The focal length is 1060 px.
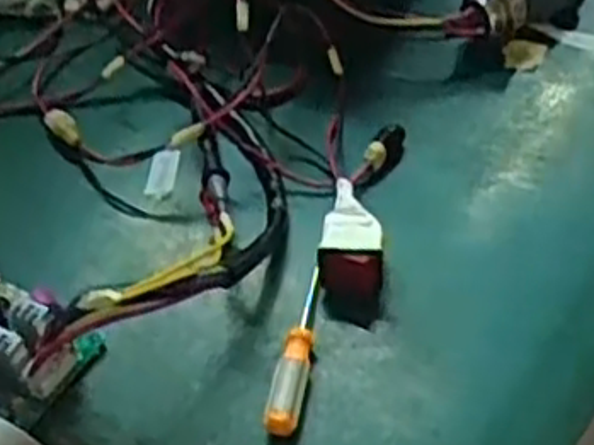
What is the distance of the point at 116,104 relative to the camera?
0.634 meters

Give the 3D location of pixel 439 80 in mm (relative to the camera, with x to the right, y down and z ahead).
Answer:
(83, -82, 610)

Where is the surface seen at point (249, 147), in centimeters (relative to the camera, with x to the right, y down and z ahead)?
(-2.6, -4.1, 57.7)

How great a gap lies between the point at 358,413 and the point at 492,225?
0.135 meters

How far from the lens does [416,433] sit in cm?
47.6

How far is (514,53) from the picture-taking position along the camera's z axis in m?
0.618

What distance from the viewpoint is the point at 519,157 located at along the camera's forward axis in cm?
57.1

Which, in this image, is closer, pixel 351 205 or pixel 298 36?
pixel 351 205

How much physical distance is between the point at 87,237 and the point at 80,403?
4.39 inches

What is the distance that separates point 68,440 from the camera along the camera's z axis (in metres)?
0.483

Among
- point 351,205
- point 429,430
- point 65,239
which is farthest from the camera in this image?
point 65,239

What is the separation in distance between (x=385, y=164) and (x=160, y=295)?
161 millimetres

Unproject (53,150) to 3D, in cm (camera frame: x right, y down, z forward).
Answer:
(-13.7, -4.0, 60.7)

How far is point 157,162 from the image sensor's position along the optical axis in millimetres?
585

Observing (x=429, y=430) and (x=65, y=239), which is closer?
(x=429, y=430)

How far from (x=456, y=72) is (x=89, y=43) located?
22.1cm

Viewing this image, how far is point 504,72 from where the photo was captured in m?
0.612

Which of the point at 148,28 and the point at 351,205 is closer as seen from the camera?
the point at 351,205

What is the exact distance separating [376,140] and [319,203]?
0.161ft

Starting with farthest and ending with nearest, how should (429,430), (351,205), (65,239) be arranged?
(65,239)
(351,205)
(429,430)

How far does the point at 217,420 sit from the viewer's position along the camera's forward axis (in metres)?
0.479

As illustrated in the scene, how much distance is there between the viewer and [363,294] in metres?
0.510

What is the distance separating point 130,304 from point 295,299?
10.1cm
